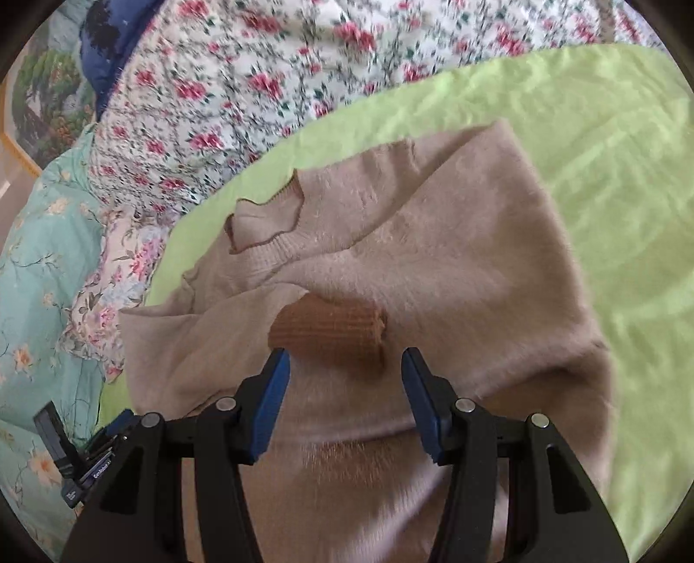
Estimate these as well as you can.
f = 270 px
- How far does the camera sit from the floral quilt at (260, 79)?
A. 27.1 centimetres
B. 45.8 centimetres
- A. 27.1 centimetres
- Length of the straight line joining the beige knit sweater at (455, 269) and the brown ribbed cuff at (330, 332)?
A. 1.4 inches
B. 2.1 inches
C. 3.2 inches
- C. 3.2 inches
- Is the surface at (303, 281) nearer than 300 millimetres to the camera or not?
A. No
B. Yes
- B. Yes
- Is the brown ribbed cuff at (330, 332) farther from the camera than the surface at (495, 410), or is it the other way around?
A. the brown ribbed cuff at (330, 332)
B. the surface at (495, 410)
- A. the brown ribbed cuff at (330, 332)
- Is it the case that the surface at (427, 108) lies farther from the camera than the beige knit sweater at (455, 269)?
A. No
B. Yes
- B. Yes
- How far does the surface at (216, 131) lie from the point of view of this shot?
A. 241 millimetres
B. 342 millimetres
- B. 342 millimetres
